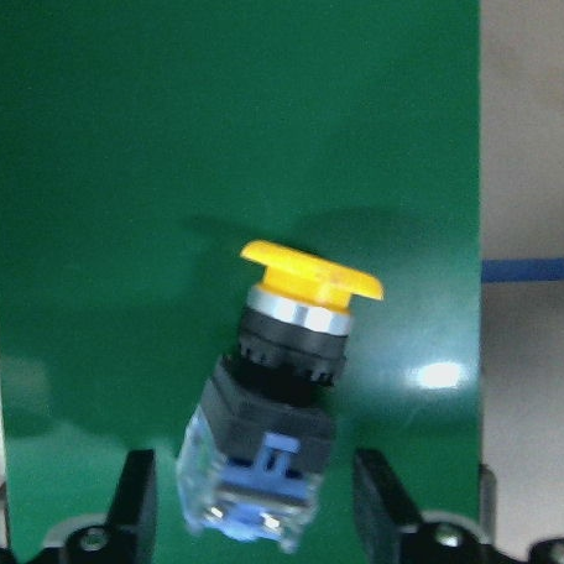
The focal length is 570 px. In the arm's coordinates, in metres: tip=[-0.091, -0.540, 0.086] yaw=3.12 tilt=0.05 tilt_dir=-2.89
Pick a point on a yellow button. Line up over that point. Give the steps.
Yellow button: pixel (281, 403)
Going straight down, the gripper lands at: (258, 474)
Gap right in the image ≈ 0.006 m
Gap up in the image ≈ 0.022 m
Image right, in the arm's axes = (cos(yaw), sin(yaw)) = (cos(3.12), sin(3.12)) = (-1.000, 0.022)
Image up, in the arm's axes = (-sin(yaw), cos(yaw)) = (-0.022, -1.000)
Move = gap right × image right + gap up × image up = 0.006 × (-1.000, 0.022) + 0.022 × (-0.022, -1.000) = (-0.006, -0.022) m
Goal = tip + move = (-0.091, -0.540) + (-0.006, -0.022) = (-0.097, -0.562) m
Length of the move = √((-0.006)² + (-0.022)²) = 0.023 m
Lined up already (within 0.02 m)? 0.023 ≥ 0.02, so no
